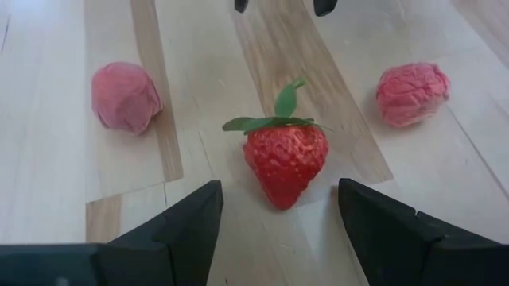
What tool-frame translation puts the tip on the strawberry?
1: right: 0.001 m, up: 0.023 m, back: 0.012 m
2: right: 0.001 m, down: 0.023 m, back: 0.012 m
1
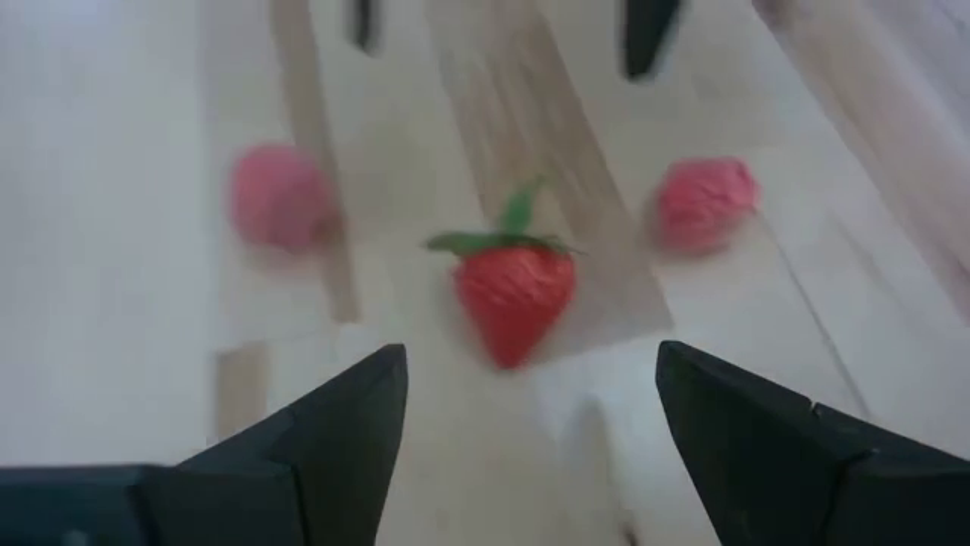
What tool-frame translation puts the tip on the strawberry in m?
Left: 0.004 m, up: 0.012 m, forward: 0.019 m
